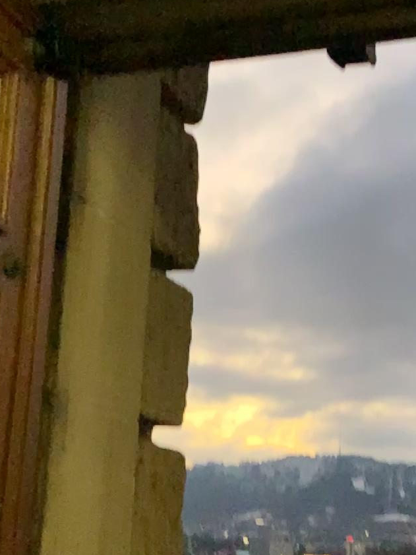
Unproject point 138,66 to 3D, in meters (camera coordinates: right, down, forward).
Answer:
(-0.18, -0.54, 2.74)

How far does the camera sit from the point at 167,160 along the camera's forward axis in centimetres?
326

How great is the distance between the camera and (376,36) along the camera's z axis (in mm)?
2472

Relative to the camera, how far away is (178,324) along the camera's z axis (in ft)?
10.8

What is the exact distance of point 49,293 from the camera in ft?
8.21

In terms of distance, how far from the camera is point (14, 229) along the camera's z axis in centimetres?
237

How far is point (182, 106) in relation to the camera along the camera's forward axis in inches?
130

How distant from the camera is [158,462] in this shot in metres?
3.11

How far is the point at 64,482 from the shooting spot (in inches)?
99.3

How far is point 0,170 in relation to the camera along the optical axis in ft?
7.60
